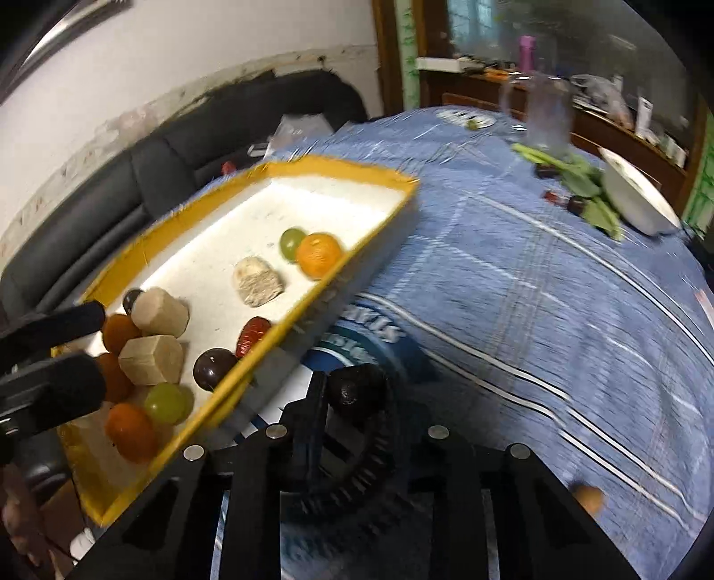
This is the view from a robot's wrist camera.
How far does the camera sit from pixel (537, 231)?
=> about 19.3 cm
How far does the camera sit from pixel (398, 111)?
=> about 124.4 cm
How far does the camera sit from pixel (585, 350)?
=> about 12.8 cm
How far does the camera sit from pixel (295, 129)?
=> about 60.3 cm
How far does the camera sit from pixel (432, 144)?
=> about 31.9 cm
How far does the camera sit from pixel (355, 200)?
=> about 22.7 cm
